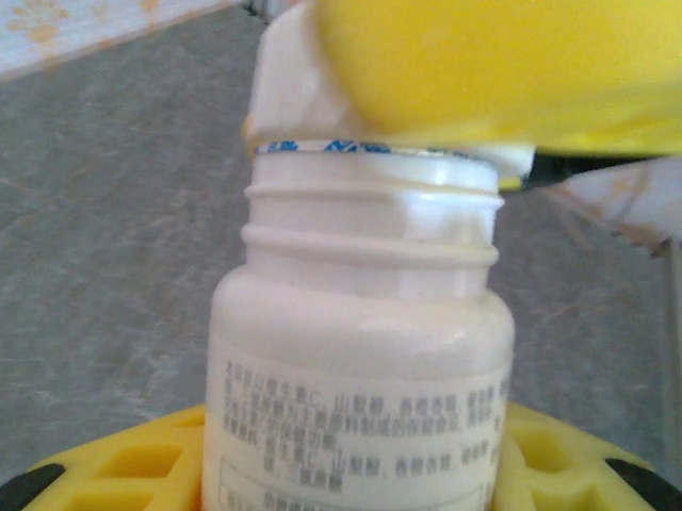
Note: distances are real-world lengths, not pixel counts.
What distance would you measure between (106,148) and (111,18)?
20.4 cm

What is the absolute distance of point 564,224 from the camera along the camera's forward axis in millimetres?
536

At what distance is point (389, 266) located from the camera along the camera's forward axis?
50 millimetres

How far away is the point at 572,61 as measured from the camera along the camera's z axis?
0.03 m

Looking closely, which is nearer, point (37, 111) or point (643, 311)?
point (37, 111)

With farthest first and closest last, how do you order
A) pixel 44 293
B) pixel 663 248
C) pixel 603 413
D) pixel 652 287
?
pixel 663 248
pixel 652 287
pixel 603 413
pixel 44 293

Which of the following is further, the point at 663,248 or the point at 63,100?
the point at 663,248

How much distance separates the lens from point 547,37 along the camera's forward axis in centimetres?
3.4

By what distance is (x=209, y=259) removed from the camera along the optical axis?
0.35m

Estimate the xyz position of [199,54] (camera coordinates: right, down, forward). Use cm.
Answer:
(-17.1, -25.3, 52.2)

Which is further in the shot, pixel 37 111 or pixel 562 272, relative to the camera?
pixel 562 272

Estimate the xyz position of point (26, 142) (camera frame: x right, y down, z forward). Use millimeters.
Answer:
(-274, -101, 367)

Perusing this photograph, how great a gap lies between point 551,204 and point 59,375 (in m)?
0.56

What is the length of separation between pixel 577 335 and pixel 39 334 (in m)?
0.47

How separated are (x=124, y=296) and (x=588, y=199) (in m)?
0.63

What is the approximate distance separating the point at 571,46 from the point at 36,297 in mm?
347

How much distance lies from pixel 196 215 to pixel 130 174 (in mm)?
74

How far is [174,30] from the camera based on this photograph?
540mm

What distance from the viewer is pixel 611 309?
46.1cm

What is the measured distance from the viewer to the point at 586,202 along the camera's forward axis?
626 millimetres

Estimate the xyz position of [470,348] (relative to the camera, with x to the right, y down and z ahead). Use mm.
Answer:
(17, 11, 51)

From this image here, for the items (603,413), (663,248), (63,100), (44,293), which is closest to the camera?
(44,293)

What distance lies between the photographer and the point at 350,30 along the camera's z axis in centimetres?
4.0
